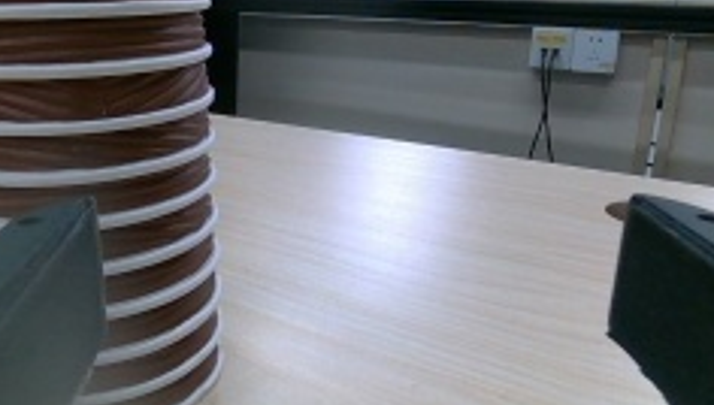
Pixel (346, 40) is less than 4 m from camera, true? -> yes
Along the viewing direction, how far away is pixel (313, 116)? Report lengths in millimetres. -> 1767 mm
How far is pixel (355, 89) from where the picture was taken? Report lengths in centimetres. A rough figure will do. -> 167 cm
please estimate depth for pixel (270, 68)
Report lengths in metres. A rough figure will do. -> 1.79 m
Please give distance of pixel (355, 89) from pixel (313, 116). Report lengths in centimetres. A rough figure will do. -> 16 cm
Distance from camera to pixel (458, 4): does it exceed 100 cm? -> yes
